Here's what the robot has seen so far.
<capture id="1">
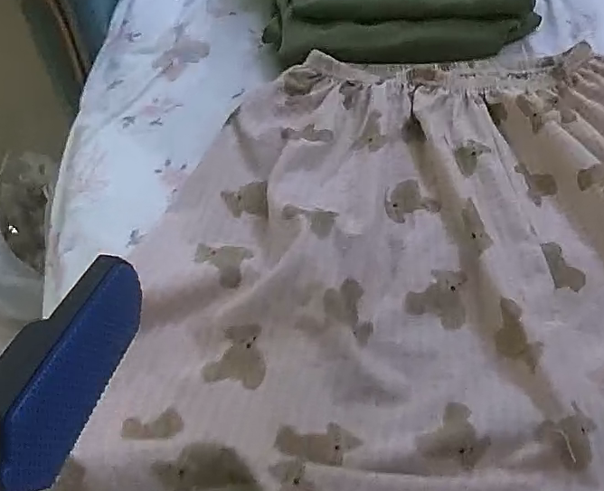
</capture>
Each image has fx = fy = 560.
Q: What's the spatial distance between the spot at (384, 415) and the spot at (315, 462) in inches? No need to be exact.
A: 2 inches
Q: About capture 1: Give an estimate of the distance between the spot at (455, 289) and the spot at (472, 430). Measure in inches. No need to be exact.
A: 4 inches
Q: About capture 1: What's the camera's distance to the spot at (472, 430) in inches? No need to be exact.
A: 11 inches
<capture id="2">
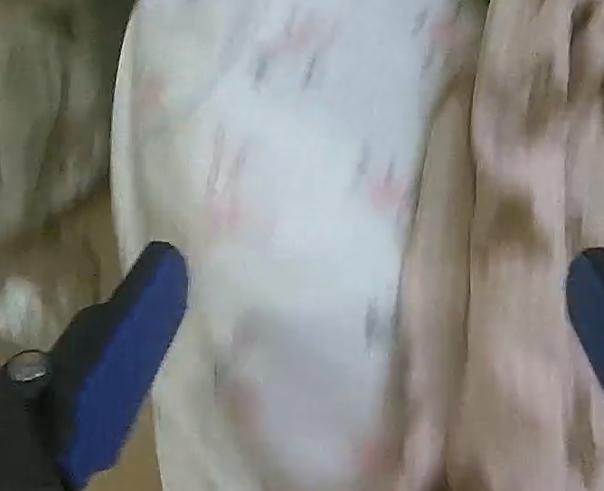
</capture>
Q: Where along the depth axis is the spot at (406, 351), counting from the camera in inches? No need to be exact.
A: 10 inches
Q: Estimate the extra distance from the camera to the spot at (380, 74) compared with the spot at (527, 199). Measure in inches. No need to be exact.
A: 2 inches
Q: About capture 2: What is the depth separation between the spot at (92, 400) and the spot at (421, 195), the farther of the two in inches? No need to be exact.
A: 8 inches
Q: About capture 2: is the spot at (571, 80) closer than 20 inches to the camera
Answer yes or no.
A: yes
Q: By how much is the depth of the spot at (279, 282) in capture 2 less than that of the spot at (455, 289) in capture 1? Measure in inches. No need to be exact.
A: 3 inches
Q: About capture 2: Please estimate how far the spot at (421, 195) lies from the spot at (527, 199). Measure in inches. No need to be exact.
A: 2 inches
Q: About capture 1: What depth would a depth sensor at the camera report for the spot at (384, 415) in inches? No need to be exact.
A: 12 inches
